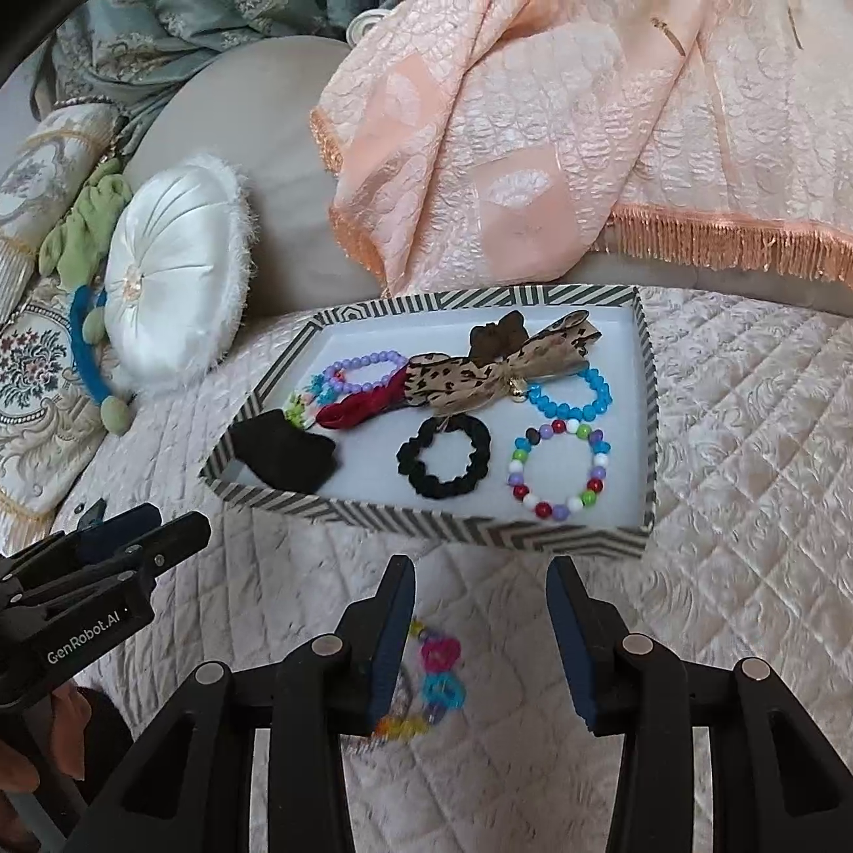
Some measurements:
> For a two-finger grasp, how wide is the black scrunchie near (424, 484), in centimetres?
6.2 cm
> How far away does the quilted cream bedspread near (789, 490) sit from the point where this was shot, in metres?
0.197 m
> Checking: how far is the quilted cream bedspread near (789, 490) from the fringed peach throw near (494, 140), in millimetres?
393 mm
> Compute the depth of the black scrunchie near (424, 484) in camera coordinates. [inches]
10.1 in
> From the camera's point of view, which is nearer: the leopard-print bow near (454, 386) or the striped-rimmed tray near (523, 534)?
the striped-rimmed tray
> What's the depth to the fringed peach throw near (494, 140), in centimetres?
30.3 cm
